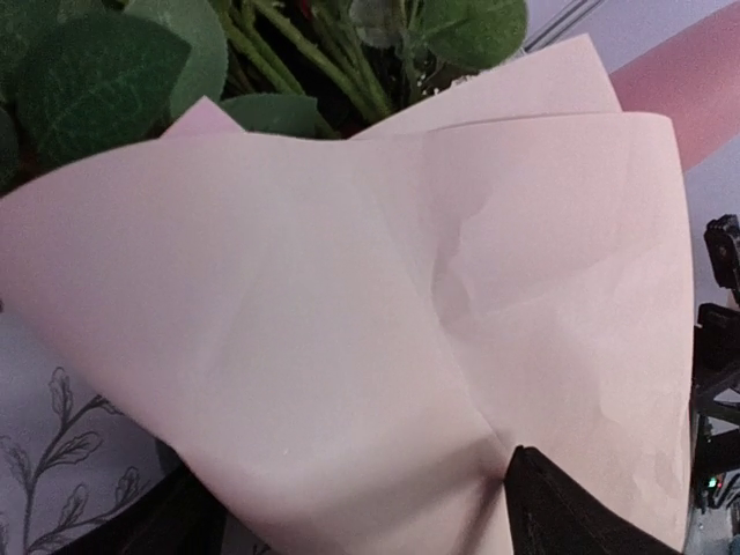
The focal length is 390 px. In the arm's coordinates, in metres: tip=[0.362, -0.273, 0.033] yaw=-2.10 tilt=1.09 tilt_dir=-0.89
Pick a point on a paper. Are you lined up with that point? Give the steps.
Paper: at (345, 332)
Spot straight below the gripper: (367, 471)
Gap right in the image ≈ -0.020 m
Gap up in the image ≈ 0.028 m
Image right, in the arm's axes = (cos(yaw), sin(yaw)) = (cos(-2.10), sin(-2.10)) = (-0.505, -0.863)
Image up, in the arm's axes = (-sin(yaw), cos(yaw)) = (0.863, -0.505)
Move = gap right × image right + gap up × image up = -0.020 × (-0.505, -0.863) + 0.028 × (0.863, -0.505) = (0.034, 0.003) m
Target = tip + move = (0.362, -0.273) + (0.034, 0.003) = (0.396, -0.270) m
Distance to move = √(0.034² + 0.003²) = 0.034 m
Lined up (within 0.02 m)? 0.034 ≥ 0.02, so no
